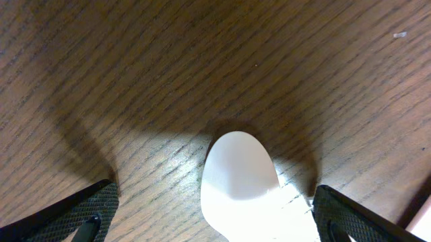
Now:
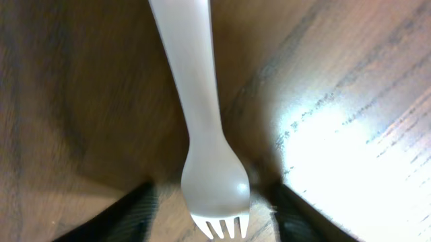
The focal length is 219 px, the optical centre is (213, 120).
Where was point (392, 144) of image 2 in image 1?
out of view
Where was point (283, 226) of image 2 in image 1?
on the gripper
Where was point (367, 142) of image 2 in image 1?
out of view
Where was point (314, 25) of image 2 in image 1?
out of view
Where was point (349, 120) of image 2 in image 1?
out of view
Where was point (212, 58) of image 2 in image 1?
out of view
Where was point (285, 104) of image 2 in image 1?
out of view
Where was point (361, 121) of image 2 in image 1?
out of view
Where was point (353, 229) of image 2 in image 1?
out of view
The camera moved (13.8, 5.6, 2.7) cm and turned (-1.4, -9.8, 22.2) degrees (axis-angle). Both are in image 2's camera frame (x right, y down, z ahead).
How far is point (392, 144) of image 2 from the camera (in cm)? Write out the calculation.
Same point in image 1: out of view, so can't triangulate
Depth ≈ 8.3 cm
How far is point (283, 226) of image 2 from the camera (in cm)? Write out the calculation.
Same point in image 1: it moves with the camera, so can't triangulate
Depth ≈ 8.5 cm
